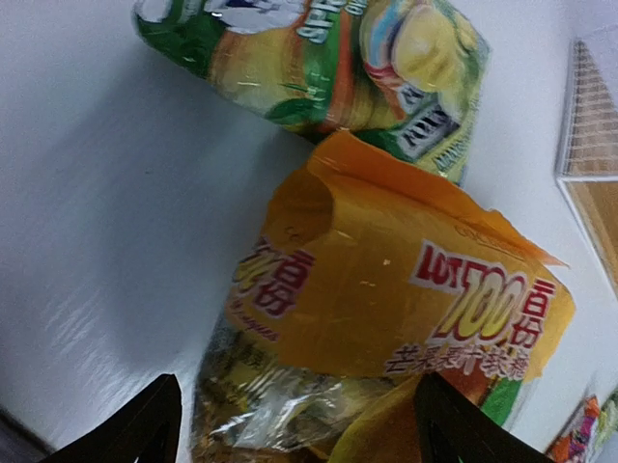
Across and up/down, how far is the yellow bag located at (387, 309) from where the TCP is pointing? Measure in millimeters. A rough figure will do.
21 right / 37 up

How far does the yellow bag located at (387, 309) lie from the point of view of this shot? Measure in millimeters. A rough figure will do. Number only.
76

